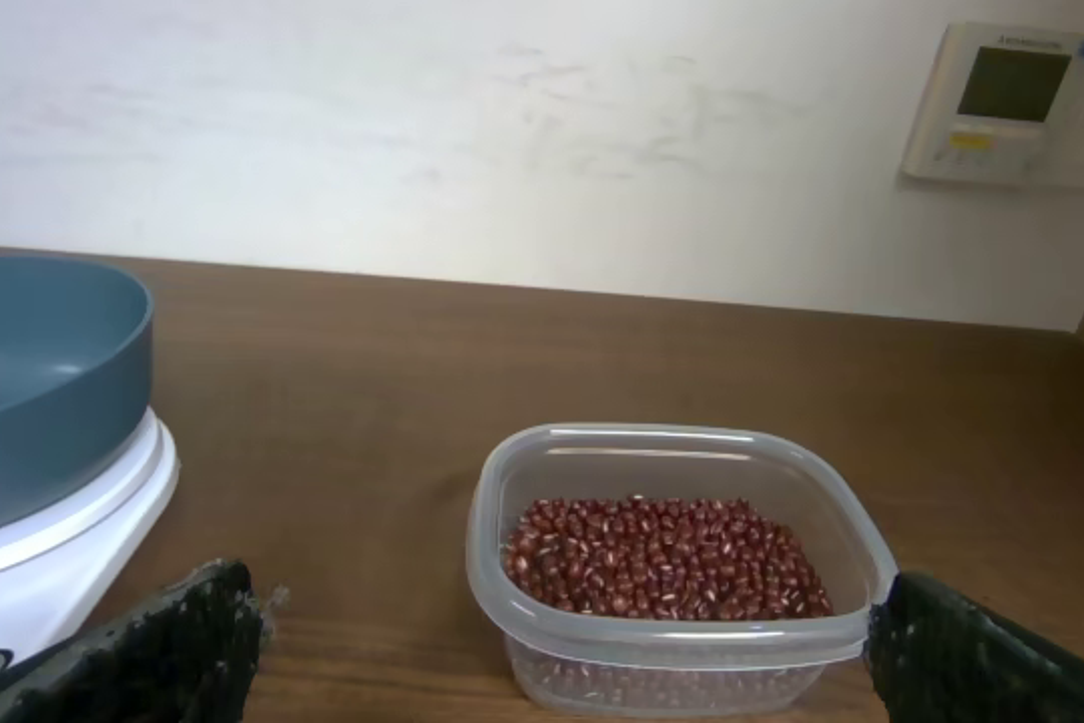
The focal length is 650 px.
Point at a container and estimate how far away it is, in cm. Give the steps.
Pixel: (601, 665)
Edge pixels: (468, 570), (896, 570)
Size in the image = 896 - 468 = 428 px
True size ~ 15.9 cm
Distance = focal length * true size / size in the image = 650 * 15.9 / 428 = 24.1 cm
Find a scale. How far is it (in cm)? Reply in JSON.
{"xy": [25, 573], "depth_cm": 26.2}
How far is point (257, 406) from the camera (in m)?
0.416
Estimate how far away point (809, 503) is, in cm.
28.9
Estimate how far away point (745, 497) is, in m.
0.306
